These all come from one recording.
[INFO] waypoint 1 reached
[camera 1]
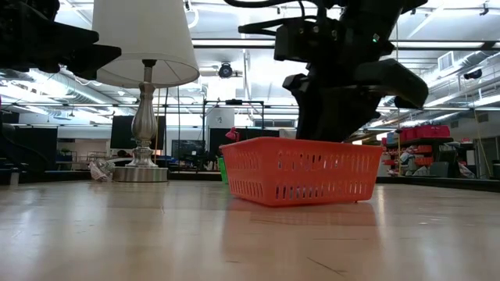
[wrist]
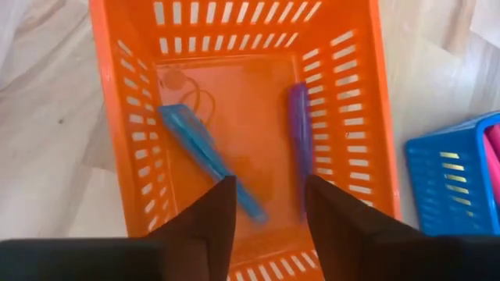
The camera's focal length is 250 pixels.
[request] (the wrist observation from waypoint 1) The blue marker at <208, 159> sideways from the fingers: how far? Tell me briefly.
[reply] 3 centimeters left.
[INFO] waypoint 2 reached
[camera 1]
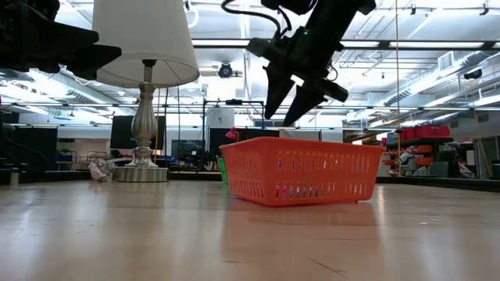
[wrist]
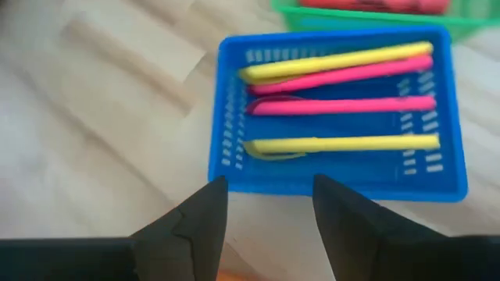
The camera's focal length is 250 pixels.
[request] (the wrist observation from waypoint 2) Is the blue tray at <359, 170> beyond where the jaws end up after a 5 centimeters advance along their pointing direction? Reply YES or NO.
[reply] YES
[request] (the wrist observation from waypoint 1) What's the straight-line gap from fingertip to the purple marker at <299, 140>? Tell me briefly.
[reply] roughly 5 centimeters
